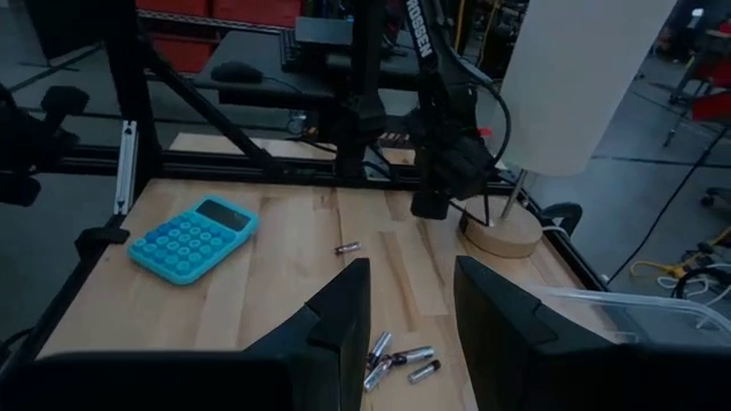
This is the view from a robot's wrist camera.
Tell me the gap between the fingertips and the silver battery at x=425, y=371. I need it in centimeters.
36.5 centimeters
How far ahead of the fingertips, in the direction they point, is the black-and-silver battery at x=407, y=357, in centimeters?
25.0 centimeters
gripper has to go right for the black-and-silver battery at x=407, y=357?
Yes
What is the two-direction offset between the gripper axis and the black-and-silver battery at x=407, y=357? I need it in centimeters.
Right: 3.2 centimeters / down: 26.2 centimeters
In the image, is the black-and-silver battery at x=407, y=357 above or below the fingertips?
Below
